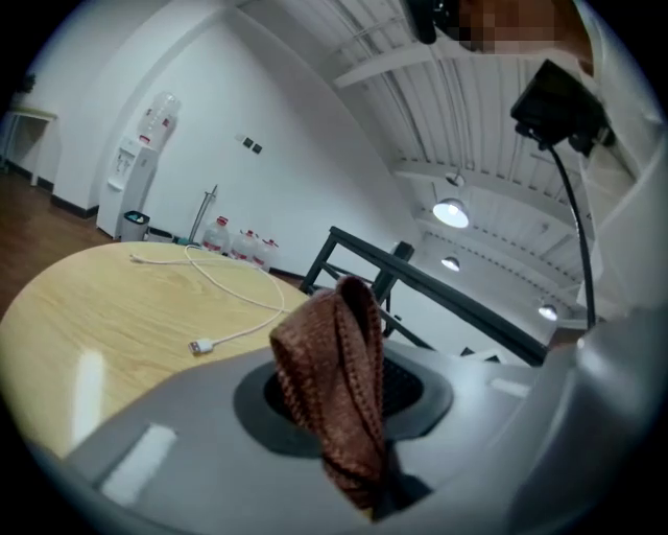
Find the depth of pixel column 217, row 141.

1071 millimetres

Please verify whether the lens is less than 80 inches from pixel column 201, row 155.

yes

